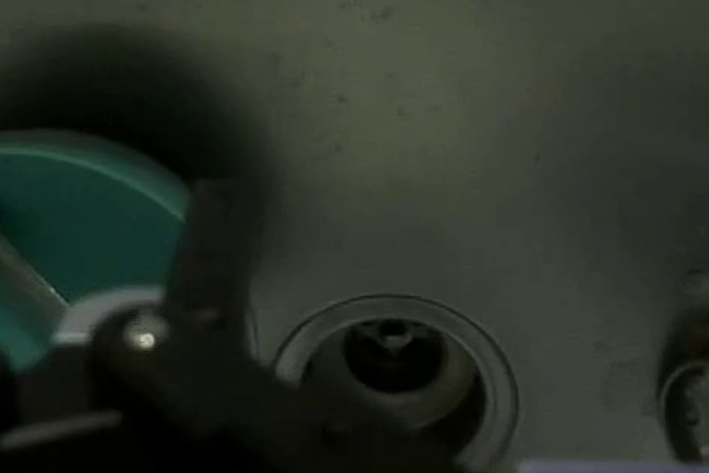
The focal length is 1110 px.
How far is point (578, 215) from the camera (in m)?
0.47
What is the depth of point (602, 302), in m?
0.48
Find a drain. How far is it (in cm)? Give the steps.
Location: (389, 348)
Edge pixels: (310, 317), (516, 415)
Apparent size = √((516 − 310)² + (415 − 317)²) = 228 px
Physical size ≈ 10.6 cm
Distance from the camera = focal length × physical size ÷ apparent size = 1110 × 10.6 ÷ 228 = 51.6 cm
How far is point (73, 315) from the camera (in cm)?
44.3
